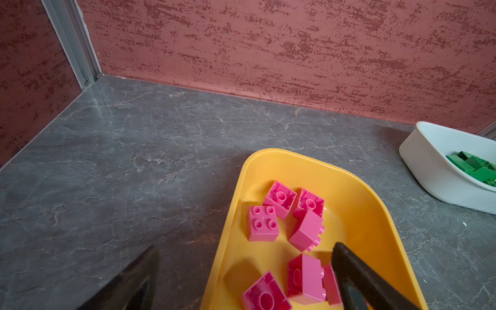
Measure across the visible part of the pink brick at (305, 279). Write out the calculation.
True size: about 3.3 cm
Edge pixels: (288, 279), (322, 279)
Size in the image = 322 - 288 = 34 px
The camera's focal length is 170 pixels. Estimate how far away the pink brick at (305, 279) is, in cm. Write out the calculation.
Depth = focal length * true size / size in the image = 170 * 3.3 / 34 = 16.5 cm
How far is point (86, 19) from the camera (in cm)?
32.5
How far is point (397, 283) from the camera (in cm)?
15.1
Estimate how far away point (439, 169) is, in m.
0.298
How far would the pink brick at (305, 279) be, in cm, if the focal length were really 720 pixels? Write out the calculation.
Depth = focal length * true size / size in the image = 720 * 3.3 / 34 = 69.9 cm
